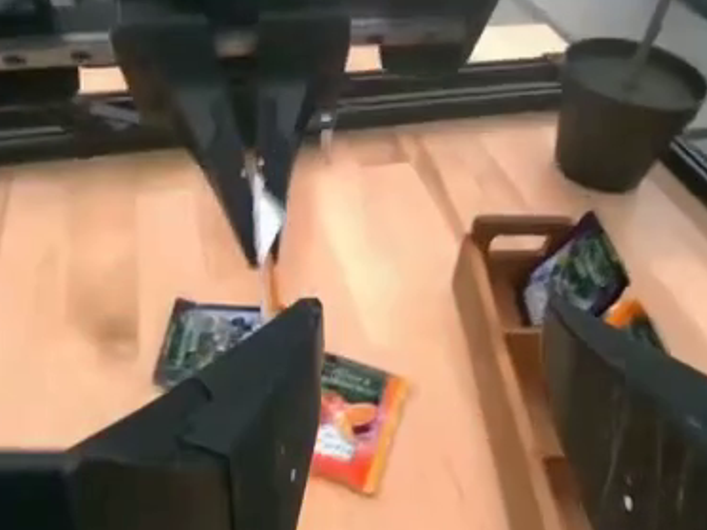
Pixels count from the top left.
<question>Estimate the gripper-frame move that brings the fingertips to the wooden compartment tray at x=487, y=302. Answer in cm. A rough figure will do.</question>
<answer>Right 5 cm; down 12 cm; forward 24 cm</answer>
